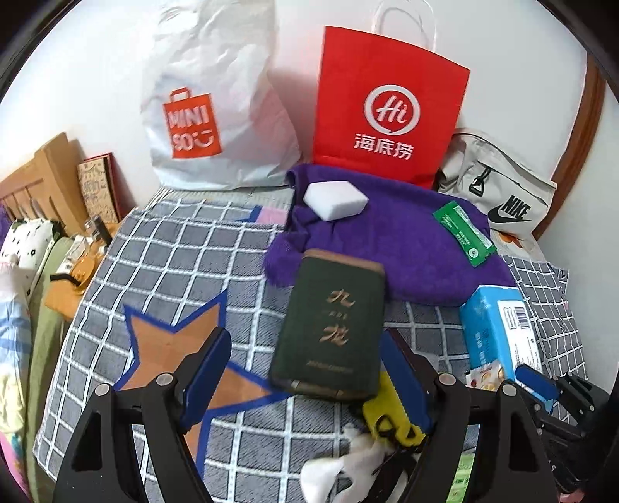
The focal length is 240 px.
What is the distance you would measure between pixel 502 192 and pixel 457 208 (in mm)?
120

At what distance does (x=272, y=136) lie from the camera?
29.6 cm

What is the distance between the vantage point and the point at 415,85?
0.24 m

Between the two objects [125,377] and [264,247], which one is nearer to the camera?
[125,377]

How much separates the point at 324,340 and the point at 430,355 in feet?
0.47

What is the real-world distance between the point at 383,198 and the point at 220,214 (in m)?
0.26

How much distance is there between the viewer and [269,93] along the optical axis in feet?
0.82

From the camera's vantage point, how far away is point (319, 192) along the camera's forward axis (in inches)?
11.84

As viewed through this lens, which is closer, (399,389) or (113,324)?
(399,389)

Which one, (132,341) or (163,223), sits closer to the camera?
(132,341)

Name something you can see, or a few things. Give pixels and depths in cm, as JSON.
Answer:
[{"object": "white sponge block", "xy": [335, 200], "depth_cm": 29.6}, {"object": "grey checked bedspread", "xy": [174, 263], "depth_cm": 26.4}, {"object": "white Miniso bag", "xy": [209, 116], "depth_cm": 23.1}, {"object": "green sachet", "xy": [463, 234], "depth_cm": 33.6}, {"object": "red paper bag", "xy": [387, 105], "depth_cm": 27.5}, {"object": "dark green box", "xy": [333, 325], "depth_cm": 17.2}]

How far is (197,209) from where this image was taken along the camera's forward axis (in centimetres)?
32.2

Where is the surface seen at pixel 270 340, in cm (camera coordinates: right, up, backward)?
(-3.4, -6.9, -22.0)

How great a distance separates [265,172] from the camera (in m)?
0.34

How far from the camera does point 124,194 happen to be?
0.55m

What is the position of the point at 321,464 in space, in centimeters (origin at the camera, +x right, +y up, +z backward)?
(1.2, -14.7, -13.5)

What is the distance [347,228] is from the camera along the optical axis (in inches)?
12.66

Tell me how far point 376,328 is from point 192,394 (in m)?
0.14
